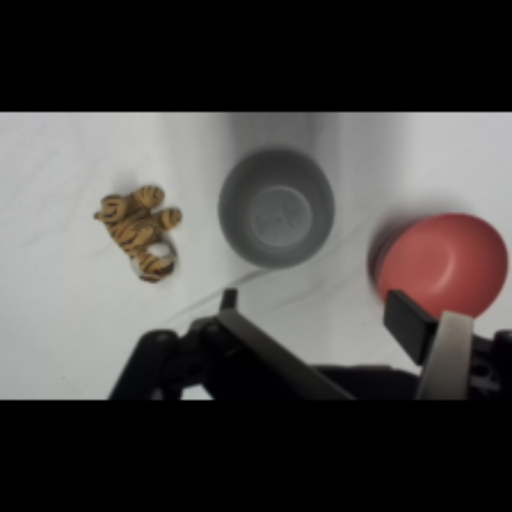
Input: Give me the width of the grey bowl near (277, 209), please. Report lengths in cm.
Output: about 16.1 cm
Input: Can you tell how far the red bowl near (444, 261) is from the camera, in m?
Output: about 0.444 m
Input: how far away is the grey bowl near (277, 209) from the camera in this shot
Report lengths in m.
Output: about 0.361 m
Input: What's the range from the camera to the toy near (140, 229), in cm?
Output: about 36.6 cm
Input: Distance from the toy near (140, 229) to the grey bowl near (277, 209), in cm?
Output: about 18.3 cm
